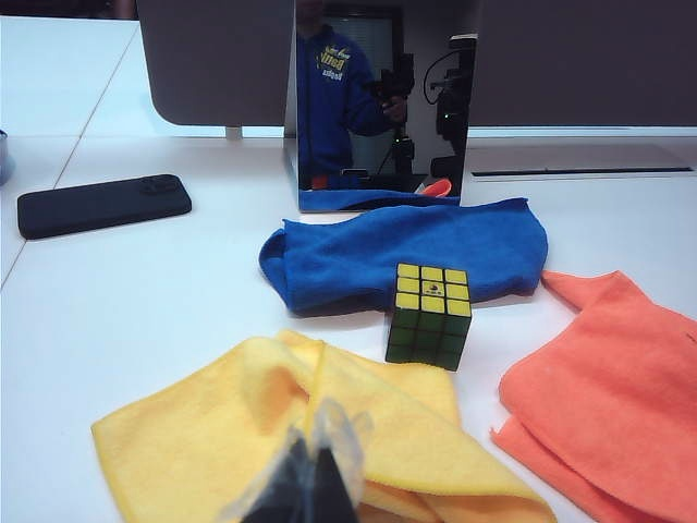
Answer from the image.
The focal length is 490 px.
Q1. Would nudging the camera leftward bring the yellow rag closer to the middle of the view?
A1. yes

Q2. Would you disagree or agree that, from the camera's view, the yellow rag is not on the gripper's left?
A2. disagree

